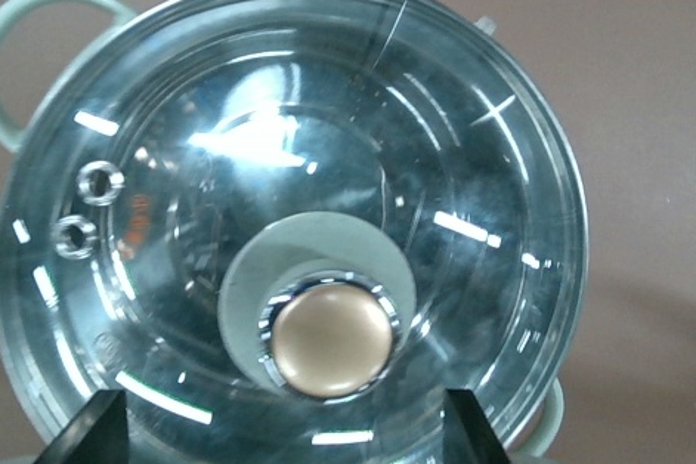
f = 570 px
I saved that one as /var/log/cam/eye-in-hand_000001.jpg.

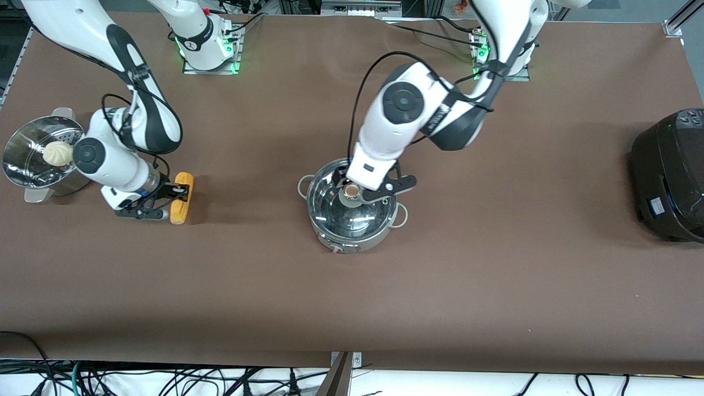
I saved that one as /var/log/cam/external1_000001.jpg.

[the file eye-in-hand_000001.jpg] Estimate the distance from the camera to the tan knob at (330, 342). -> The camera is 6.8 in from the tan knob at (330, 342).
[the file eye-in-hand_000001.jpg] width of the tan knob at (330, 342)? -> Maybe 1.4 in.
